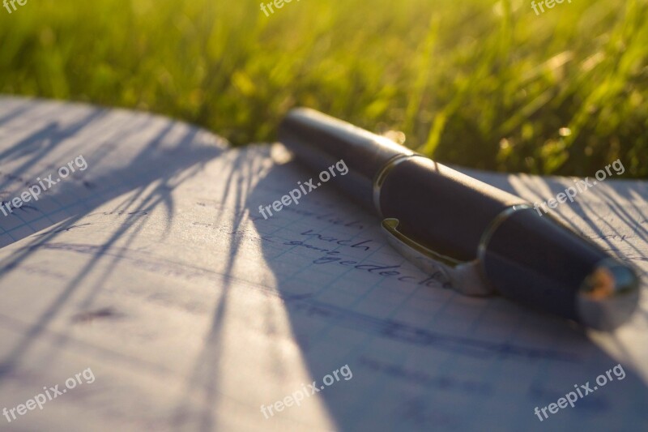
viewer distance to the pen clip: 21 cm.
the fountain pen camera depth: 20 cm.
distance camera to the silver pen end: 17 cm.
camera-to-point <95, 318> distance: 18 cm.
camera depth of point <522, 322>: 19 cm.
